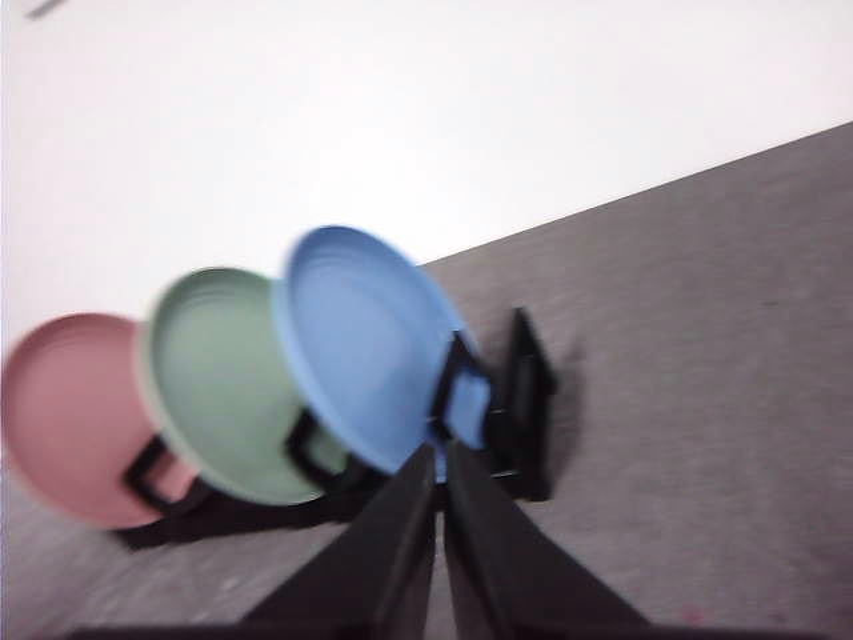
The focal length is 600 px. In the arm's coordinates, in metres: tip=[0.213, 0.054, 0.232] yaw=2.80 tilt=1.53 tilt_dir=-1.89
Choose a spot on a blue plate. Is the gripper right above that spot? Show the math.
Blue plate: pixel (365, 326)
Where the gripper would land: below the image
Gap right in the image ≈ -0.099 m
Gap up in the image ≈ 0.311 m
Image right, in the arm's axes = (cos(yaw), sin(yaw)) = (cos(2.80), sin(2.80)) = (-0.942, 0.335)
Image up, in the arm's axes = (-sin(yaw), cos(yaw)) = (-0.335, -0.942)
Move = gap right × image right + gap up × image up = -0.099 × (-0.942, 0.335) + 0.311 × (-0.335, -0.942) = (-0.011, -0.326) m
New position = tip + move = (0.213, 0.054) + (-0.011, -0.326) = (0.202, -0.272) m
Length of the move = √((-0.011)² + (-0.326)²) = 0.326 m
Lined up (within 0.02 m)? 0.326 ≥ 0.02, so no
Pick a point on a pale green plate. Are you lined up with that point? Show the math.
Pale green plate: pixel (220, 394)
Where the gripper would land: below the image
Gap right in the image ≈ -0.211 m
Gap up in the image ≈ 0.281 m
Image right, in the arm's axes = (cos(yaw), sin(yaw)) = (cos(2.80), sin(2.80)) = (-0.942, 0.335)
Image up, in the arm's axes = (-sin(yaw), cos(yaw)) = (-0.335, -0.942)
Move = gap right × image right + gap up × image up = -0.211 × (-0.942, 0.335) + 0.281 × (-0.335, -0.942) = (0.105, -0.335) m
New position = tip + move = (0.213, 0.054) + (0.105, -0.335) = (0.318, -0.281) m
Length of the move = √(0.105² + (-0.335)²) = 0.351 m
Lined up (within 0.02 m)? 0.351 ≥ 0.02, so no
